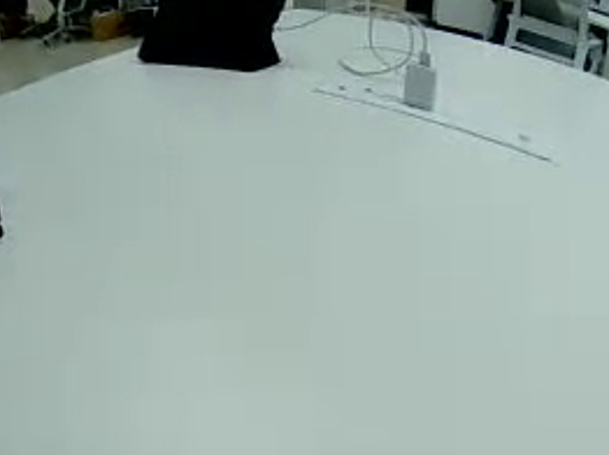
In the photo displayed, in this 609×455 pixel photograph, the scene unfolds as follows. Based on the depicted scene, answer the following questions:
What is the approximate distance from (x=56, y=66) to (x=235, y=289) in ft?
13.001

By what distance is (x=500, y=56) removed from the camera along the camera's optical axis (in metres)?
0.922

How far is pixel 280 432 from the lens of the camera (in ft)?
0.699

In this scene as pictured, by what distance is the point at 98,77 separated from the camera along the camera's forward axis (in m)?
0.700

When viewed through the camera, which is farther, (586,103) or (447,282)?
(586,103)

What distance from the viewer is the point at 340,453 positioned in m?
0.206

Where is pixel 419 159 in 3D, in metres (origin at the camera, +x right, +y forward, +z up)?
(0.112, 0.466, 0.067)

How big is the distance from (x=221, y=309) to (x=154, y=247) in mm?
82

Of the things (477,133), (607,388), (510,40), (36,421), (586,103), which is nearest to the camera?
(36,421)

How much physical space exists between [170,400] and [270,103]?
1.398 feet

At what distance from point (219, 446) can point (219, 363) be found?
2.01 inches

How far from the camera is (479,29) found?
4694mm

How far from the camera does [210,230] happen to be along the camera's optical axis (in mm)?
349

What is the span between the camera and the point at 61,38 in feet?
14.074

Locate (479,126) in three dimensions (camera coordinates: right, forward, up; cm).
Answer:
(21.1, 55.6, 12.3)

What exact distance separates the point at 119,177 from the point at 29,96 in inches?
14.78

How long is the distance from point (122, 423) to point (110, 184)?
9.83 inches

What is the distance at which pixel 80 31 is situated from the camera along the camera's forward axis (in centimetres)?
428.4

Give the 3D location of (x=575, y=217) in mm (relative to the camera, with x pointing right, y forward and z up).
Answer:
(245, 399, 16)

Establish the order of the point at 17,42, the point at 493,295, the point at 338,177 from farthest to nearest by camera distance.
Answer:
the point at 17,42 → the point at 338,177 → the point at 493,295

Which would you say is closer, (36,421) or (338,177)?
(36,421)

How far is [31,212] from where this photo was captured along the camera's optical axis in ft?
1.207

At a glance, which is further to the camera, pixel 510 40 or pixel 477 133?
pixel 510 40
